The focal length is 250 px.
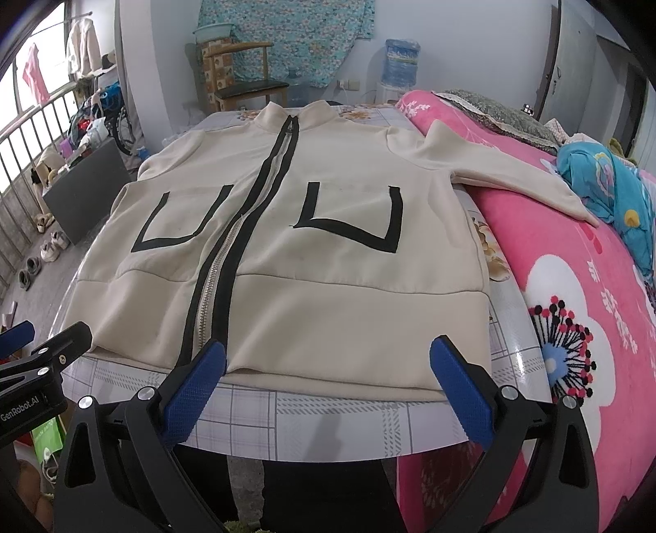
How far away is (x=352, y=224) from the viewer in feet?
0.868

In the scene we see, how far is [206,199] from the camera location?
30.7 centimetres

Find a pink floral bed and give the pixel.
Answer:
(595,328)

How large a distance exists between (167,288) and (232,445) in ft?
0.493

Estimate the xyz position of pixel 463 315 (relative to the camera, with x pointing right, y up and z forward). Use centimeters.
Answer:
(11.9, -3.8, 19.1)

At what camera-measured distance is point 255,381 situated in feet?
0.581

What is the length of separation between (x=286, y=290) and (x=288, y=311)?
18mm

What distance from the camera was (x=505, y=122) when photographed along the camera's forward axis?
0.492 meters

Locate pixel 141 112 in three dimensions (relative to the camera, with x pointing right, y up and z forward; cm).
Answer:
(-128.6, 110.7, 114.4)

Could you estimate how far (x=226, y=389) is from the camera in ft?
0.565

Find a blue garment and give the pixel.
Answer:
(607, 193)

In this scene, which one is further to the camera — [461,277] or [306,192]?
[306,192]

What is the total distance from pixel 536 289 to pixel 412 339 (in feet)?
0.567

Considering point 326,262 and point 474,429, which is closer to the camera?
point 474,429

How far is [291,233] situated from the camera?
0.797ft

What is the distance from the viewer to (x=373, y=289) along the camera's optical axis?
0.713 feet

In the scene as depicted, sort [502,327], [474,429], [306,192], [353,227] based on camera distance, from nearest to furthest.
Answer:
[474,429] → [502,327] → [353,227] → [306,192]

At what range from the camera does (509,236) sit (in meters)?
0.264

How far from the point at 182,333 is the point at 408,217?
0.869ft
